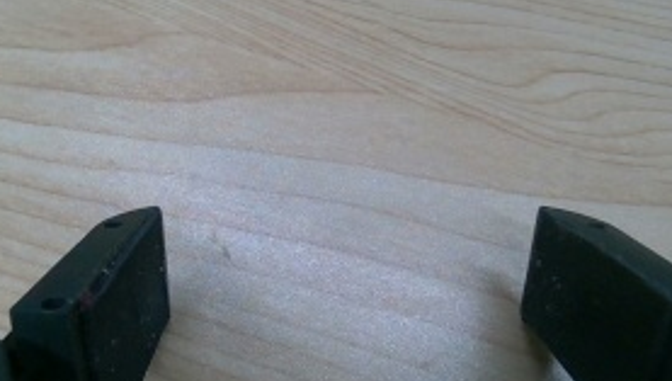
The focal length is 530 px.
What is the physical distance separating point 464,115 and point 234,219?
0.199ft

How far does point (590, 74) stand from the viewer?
139 mm

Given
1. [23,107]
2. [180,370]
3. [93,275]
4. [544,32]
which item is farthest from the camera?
[544,32]

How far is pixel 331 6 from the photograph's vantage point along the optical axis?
0.15 meters

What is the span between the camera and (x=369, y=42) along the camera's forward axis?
0.464 ft

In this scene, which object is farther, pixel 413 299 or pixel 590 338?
pixel 413 299

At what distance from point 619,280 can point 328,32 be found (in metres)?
0.10

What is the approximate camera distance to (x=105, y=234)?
77 mm

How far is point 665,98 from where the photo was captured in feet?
0.45

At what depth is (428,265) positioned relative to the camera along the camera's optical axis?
0.358ft

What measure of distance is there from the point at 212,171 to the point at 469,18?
0.08 meters

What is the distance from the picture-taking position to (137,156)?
0.12 metres

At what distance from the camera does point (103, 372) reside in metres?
0.06

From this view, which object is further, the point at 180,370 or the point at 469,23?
the point at 469,23

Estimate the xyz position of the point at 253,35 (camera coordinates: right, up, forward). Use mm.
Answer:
(-22, 41, 141)

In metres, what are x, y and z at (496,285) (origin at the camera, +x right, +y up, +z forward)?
(0.032, -0.019, 0.108)

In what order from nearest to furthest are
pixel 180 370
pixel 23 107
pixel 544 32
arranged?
pixel 180 370 → pixel 23 107 → pixel 544 32

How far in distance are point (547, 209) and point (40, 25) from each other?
0.13 meters

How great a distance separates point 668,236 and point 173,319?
0.10m

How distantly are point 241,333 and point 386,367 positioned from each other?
0.093 feet

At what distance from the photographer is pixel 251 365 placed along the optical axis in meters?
0.10

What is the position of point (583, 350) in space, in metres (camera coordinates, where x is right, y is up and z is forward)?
(0.036, -0.023, 0.077)

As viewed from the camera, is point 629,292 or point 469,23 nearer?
point 629,292
